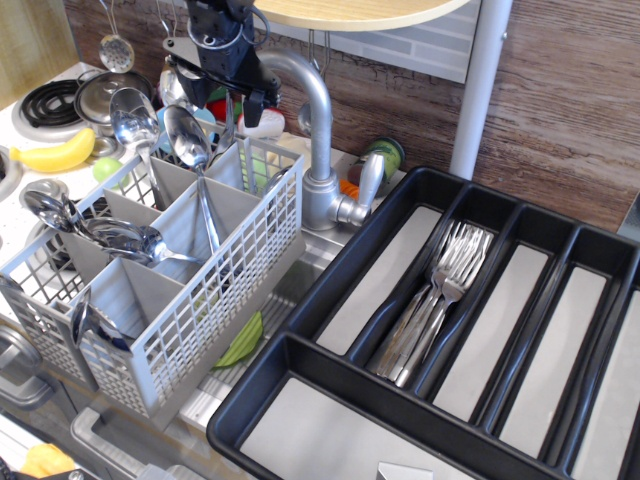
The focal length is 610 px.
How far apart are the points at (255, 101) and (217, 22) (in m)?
0.088
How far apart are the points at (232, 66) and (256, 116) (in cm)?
5.7
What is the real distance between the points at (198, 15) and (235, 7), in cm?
3.4
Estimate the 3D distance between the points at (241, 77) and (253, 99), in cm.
2.1
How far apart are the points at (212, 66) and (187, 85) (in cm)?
4.8
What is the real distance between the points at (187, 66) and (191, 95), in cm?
3.4
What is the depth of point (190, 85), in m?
0.525
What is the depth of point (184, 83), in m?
0.526
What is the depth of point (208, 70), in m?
0.496
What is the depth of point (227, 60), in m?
0.471
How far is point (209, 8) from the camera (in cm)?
42.3
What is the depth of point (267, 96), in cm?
51.4
